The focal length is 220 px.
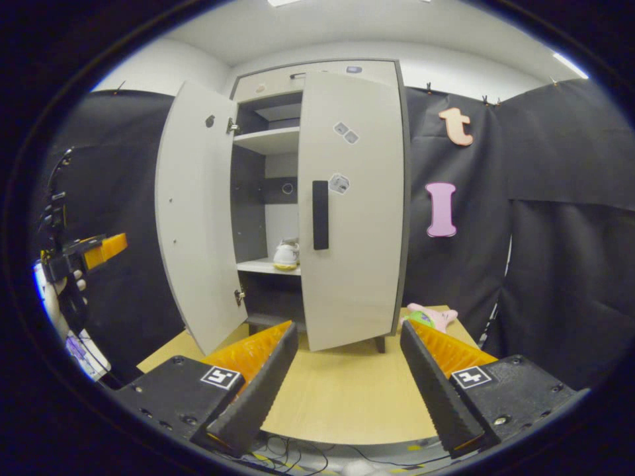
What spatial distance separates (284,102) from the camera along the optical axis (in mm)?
563

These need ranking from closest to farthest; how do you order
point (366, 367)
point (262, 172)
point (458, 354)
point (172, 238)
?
point (458, 354)
point (172, 238)
point (366, 367)
point (262, 172)

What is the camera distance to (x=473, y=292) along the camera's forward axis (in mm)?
940

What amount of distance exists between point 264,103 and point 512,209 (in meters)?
1.284

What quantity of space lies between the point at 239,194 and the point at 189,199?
22.9 cm

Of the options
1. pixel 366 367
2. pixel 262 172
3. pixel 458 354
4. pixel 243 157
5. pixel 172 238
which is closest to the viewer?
pixel 458 354

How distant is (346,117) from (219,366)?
54.6 centimetres

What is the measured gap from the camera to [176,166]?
371 mm

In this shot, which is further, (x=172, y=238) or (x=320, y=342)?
(x=320, y=342)

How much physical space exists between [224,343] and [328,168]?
0.708 meters

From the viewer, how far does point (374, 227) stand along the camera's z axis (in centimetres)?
48.7

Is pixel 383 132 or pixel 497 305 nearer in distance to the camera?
pixel 383 132

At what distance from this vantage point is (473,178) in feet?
2.780

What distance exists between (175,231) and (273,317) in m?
0.445

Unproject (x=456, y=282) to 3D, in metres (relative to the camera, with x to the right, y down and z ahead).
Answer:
(0.751, 0.278, 0.959)

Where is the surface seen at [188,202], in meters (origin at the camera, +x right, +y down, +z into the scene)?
(-0.307, -0.094, 0.428)

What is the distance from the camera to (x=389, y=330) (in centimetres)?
55.1

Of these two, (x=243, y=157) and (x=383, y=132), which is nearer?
(x=383, y=132)

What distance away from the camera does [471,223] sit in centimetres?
88.6

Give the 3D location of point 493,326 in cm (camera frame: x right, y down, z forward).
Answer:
(109.9, 64.7, 89.7)

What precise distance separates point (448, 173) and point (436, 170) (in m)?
0.066

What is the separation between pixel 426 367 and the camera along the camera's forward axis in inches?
3.15

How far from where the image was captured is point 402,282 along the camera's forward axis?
517 millimetres
